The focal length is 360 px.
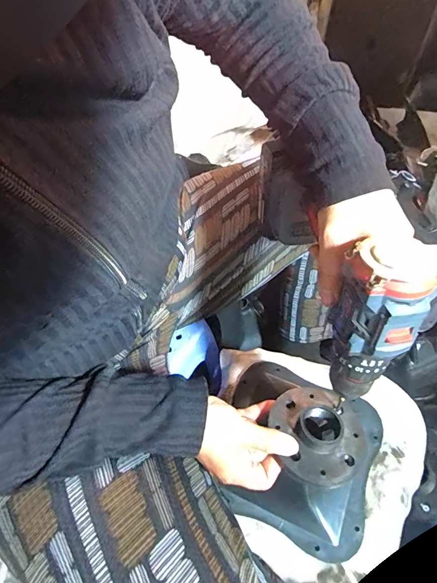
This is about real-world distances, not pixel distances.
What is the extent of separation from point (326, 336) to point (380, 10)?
4.188 feet

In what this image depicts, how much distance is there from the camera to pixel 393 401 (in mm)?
475

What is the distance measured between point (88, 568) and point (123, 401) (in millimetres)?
114

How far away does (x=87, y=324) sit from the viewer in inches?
11.31

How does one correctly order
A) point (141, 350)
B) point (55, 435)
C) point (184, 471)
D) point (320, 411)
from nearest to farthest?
point (55, 435) < point (184, 471) < point (320, 411) < point (141, 350)

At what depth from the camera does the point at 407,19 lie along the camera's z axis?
1.23 meters

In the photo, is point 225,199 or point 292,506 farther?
point 225,199

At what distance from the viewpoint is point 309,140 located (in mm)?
297

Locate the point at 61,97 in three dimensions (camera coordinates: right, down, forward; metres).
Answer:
(-0.072, -0.088, 0.165)

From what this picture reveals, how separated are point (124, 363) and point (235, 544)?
0.655 feet

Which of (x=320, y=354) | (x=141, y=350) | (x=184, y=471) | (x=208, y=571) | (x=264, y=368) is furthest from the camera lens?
(x=320, y=354)

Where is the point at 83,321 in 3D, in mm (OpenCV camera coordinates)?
(-107, 24, 287)

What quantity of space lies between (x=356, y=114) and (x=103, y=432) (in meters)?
0.32

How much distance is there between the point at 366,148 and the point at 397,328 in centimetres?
14.1

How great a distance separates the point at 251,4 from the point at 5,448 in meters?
0.40

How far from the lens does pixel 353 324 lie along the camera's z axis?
26.9cm

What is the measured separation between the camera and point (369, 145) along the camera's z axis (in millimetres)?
284

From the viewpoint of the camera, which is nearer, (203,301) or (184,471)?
(184,471)

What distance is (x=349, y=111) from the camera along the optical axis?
11.27 inches

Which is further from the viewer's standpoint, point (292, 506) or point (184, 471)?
point (292, 506)

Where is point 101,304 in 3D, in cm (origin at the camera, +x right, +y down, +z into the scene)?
(-9.2, 1.1, 28.6)

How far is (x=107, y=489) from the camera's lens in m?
0.28

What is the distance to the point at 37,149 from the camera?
0.17 metres
